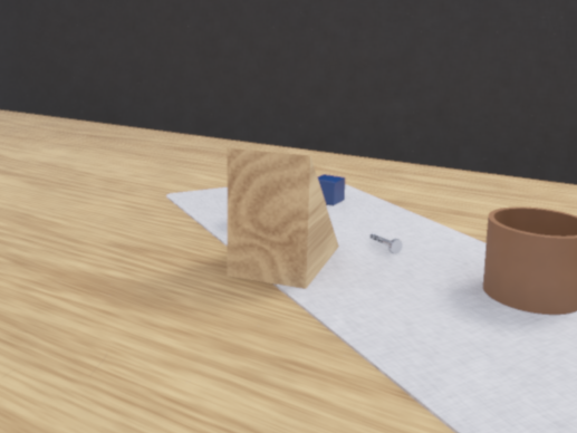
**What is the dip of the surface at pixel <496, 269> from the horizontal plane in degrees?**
88 degrees

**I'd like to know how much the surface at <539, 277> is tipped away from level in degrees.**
88 degrees

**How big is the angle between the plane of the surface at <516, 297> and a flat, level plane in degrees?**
88 degrees

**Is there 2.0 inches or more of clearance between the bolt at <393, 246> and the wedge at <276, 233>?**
no

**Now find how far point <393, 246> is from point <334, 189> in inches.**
6.2 inches

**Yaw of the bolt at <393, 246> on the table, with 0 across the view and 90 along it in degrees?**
57 degrees

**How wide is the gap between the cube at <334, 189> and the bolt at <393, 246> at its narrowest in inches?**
4.8 inches

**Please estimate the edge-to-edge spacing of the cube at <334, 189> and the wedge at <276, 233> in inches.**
5.0 inches

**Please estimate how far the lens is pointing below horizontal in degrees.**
18 degrees

